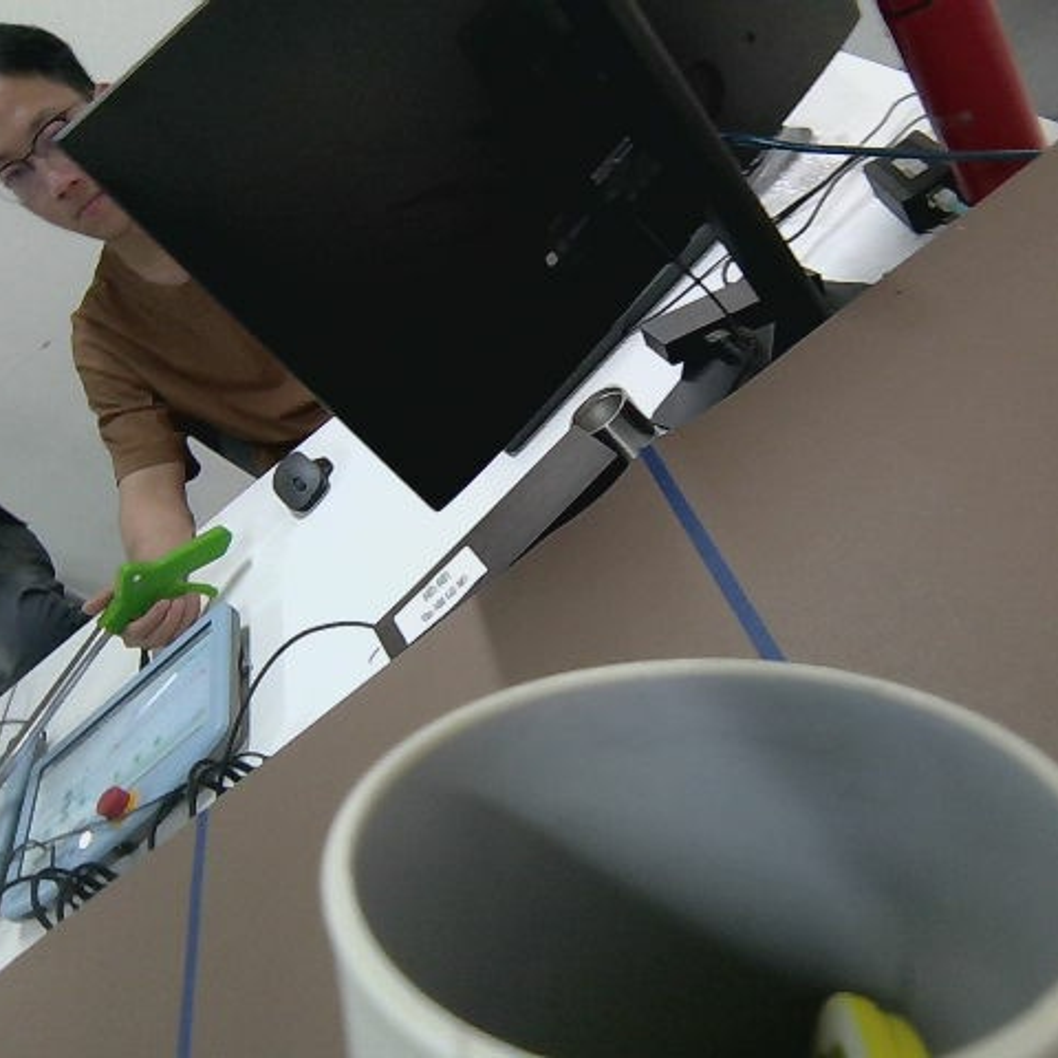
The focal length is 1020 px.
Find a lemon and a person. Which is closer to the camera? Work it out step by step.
Lemon: pixel (869, 1028), depth: about 12.1 cm
Person: pixel (153, 375), depth: about 144.2 cm
Depths: 12.1 < 144.2
Answer: lemon
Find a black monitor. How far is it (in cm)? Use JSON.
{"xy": [459, 199], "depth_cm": 64.0}
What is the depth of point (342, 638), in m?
0.956
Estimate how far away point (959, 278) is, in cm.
58.7
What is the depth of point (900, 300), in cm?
60.6
